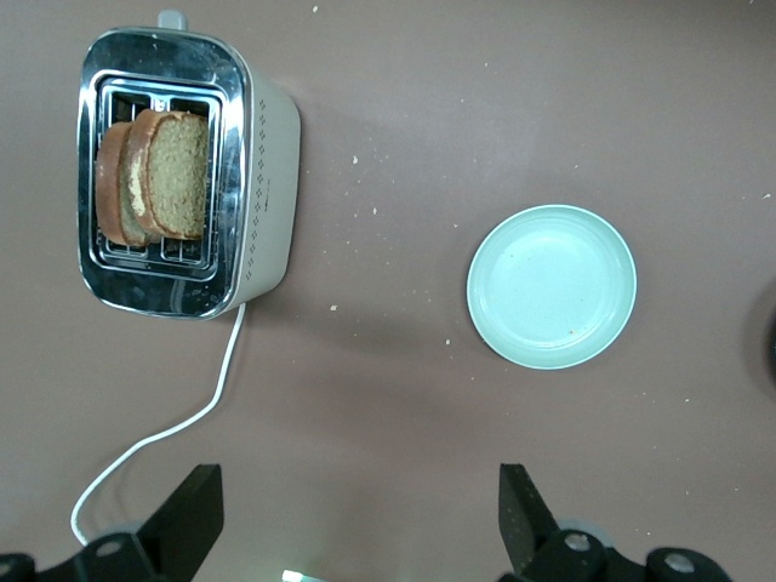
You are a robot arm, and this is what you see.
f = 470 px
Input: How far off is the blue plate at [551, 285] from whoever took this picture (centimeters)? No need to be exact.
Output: 57 cm
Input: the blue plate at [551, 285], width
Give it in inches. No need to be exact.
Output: 8 in
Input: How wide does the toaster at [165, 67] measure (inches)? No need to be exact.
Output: 8 in
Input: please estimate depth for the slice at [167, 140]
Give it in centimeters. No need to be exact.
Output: 38 cm
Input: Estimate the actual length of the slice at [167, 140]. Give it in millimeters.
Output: 100 mm
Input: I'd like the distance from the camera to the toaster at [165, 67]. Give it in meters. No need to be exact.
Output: 0.39 m
